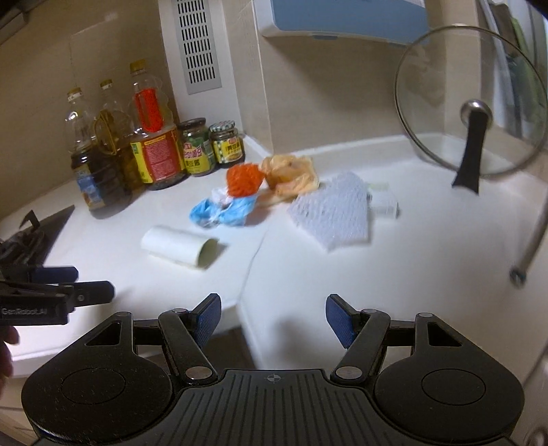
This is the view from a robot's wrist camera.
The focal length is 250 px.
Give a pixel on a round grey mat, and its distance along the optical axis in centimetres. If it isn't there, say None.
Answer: None
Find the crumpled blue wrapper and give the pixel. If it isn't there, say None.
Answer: (222, 213)
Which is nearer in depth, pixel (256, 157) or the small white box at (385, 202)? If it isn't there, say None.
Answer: The small white box at (385, 202)
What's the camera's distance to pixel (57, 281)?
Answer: 19 centimeters
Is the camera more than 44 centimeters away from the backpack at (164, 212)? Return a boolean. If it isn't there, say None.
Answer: None
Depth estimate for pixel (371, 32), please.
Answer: 27 centimeters
